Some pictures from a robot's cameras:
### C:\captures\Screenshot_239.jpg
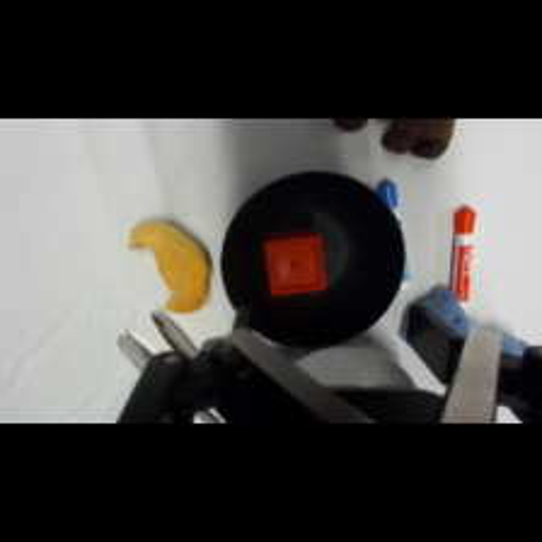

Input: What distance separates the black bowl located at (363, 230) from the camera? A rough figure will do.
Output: Around 32 centimetres
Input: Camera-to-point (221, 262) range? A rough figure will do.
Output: Around 28 centimetres
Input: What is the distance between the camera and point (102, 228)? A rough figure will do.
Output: Around 33 centimetres
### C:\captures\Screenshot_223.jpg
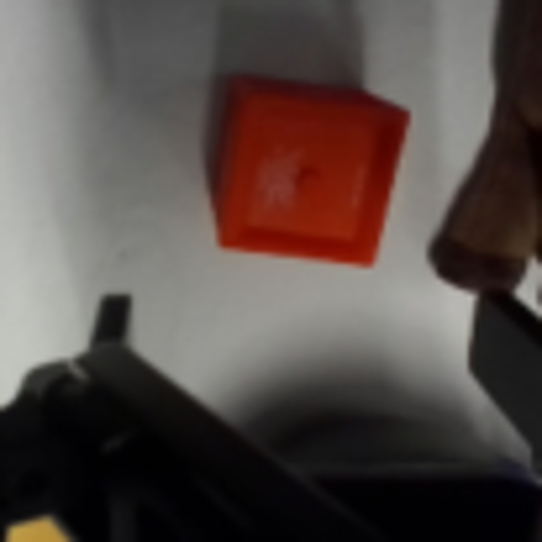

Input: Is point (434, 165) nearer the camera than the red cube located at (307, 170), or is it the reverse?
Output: The red cube located at (307, 170)
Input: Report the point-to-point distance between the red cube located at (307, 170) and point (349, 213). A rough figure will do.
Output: Around 2 centimetres
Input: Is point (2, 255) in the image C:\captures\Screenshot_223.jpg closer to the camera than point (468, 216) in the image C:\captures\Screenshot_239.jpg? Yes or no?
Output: Yes
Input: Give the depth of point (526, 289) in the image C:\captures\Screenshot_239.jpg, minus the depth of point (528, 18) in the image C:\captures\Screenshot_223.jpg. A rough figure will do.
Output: 11 centimetres
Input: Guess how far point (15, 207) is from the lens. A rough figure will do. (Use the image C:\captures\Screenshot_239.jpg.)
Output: Around 32 centimetres
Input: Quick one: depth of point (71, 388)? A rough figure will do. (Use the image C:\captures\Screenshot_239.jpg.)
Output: Around 38 centimetres
